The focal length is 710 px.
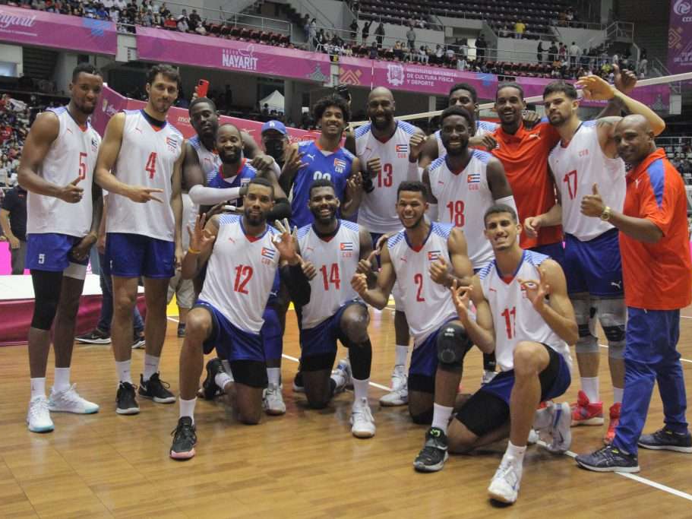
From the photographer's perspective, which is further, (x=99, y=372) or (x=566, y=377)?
(x=99, y=372)

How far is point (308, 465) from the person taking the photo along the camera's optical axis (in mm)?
3893

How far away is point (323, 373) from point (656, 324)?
7.27 feet

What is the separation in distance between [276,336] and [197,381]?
1.02m

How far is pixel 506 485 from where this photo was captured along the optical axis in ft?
11.1

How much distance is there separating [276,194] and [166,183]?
2.49 feet

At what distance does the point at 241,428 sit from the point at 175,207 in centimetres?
162

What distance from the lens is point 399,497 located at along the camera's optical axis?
3455mm

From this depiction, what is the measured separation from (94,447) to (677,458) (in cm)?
336

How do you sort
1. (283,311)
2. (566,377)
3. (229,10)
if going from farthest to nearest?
(229,10)
(283,311)
(566,377)

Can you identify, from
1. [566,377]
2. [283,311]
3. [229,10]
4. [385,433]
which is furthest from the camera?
[229,10]

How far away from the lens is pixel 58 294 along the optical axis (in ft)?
14.9

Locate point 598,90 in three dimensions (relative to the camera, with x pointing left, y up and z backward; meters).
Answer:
(-1.63, 1.09, -4.59)

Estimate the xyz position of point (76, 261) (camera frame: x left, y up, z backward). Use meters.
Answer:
(1.75, -0.01, -4.63)

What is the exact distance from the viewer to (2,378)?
19.0 feet

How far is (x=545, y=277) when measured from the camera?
3.74 meters

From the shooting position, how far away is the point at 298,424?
471cm

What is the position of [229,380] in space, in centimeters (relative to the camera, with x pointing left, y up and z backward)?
(84, -86, -510)

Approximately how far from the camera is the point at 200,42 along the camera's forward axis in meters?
23.5

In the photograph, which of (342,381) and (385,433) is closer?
(385,433)

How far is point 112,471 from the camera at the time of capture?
3.72 meters

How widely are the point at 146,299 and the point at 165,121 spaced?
1256mm

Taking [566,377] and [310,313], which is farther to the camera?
[310,313]
